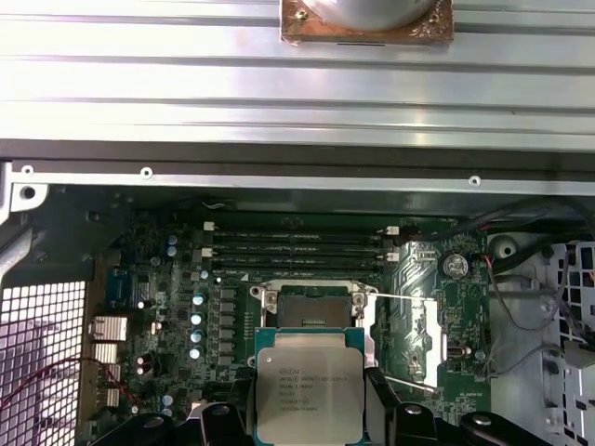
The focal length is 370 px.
From the camera, how far is the surface at (x=132, y=220) in cm? -> Approx. 30.1 centimetres
From the camera, how far is the surface at (x=81, y=299) in cm? -> Approx. 25.3 centimetres
From the camera, how far is the surface at (x=421, y=416) in cm? -> Approx. 10.3 centimetres
From the camera, how far is the surface at (x=470, y=391) in cm? -> Approx. 29.2 centimetres
From the camera, how far is the surface at (x=524, y=275) in cm? -> Approx. 32.0 centimetres
From the camera, how far is the surface at (x=390, y=368) in cm? -> Approx. 29.3 centimetres
